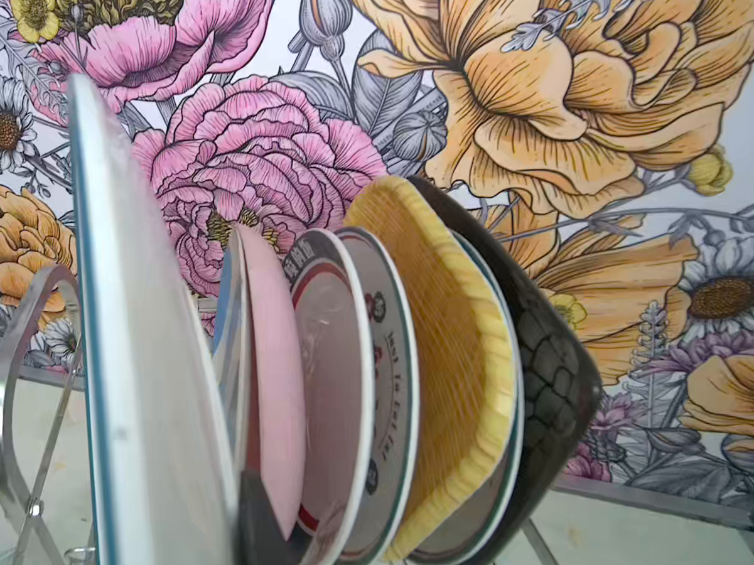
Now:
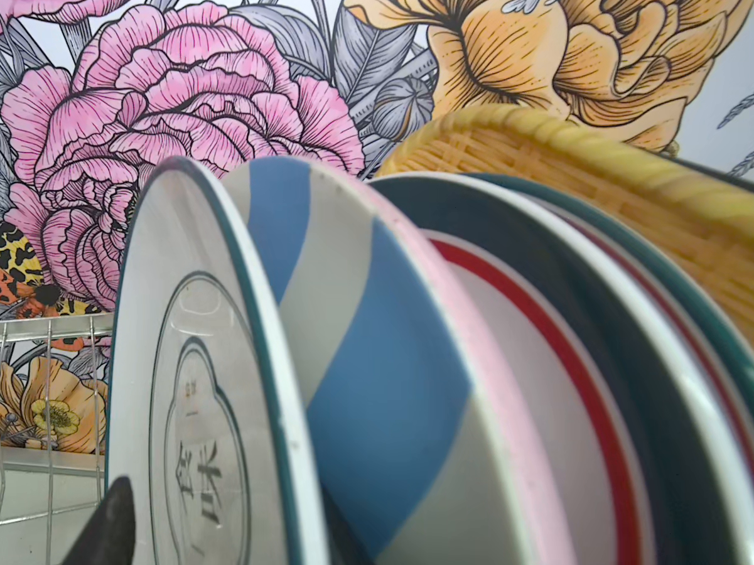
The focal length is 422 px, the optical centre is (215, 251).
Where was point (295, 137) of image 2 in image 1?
[329, 163]
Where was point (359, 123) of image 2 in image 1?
[382, 150]
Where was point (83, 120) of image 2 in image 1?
[174, 162]
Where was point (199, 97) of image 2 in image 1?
[252, 140]
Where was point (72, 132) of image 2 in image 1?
[167, 170]
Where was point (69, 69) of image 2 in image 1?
[163, 129]
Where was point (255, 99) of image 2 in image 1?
[295, 138]
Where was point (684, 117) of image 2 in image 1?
[724, 120]
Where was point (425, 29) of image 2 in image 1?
[430, 73]
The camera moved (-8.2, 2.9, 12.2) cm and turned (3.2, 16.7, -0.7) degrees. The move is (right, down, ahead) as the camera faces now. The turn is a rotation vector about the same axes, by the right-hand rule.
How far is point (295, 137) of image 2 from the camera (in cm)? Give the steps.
Match in image 1: (329, 163)
Lens distortion: small, but non-square pixels can throw off triangulation
Depth by eye: about 36.4 cm
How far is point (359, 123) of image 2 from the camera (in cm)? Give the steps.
Match in image 1: (382, 150)
Lens distortion: small, but non-square pixels can throw off triangulation
Depth by eye: about 36.0 cm
